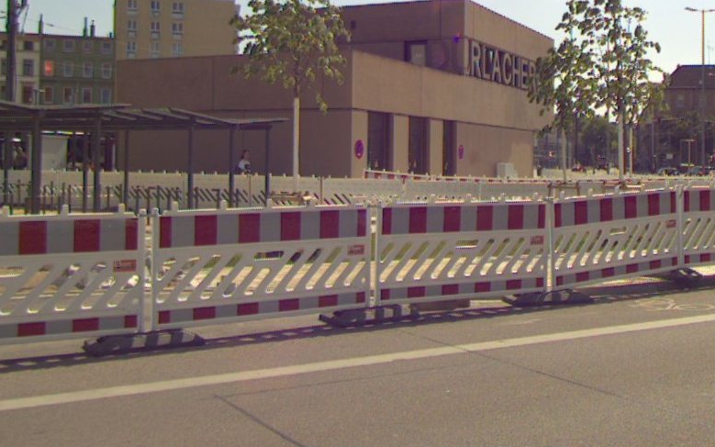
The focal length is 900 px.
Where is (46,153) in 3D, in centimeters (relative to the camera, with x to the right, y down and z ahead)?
(-937, -206, 2773)

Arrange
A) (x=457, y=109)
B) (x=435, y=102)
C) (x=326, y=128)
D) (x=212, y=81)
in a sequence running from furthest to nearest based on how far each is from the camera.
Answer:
(x=457, y=109)
(x=435, y=102)
(x=212, y=81)
(x=326, y=128)

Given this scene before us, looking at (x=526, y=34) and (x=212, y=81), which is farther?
(x=526, y=34)

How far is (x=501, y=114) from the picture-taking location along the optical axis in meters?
39.1

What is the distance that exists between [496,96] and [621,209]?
28.6 metres

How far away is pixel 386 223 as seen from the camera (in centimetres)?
876

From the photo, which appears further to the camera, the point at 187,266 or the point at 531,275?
the point at 187,266

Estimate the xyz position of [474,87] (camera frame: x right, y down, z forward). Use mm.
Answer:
(4749, -5299, 36059)

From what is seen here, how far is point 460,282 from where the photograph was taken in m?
9.28

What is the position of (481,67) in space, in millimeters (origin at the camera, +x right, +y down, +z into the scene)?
(5098, -6173, 36650)

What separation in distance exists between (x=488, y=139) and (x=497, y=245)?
2303cm

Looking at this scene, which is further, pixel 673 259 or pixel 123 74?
pixel 123 74

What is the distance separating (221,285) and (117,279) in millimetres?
1390

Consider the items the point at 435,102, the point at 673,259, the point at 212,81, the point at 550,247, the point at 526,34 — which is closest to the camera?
the point at 673,259

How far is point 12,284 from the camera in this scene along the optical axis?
36.7 ft

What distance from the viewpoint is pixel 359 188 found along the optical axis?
23.7m

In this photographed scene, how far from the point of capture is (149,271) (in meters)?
12.8

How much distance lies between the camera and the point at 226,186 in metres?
28.7

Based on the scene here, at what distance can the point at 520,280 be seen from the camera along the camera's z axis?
965cm

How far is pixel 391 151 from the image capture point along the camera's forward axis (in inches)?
1160

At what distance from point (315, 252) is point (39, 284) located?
4608 mm

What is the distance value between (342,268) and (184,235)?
3862 millimetres

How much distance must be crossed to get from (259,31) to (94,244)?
317 inches
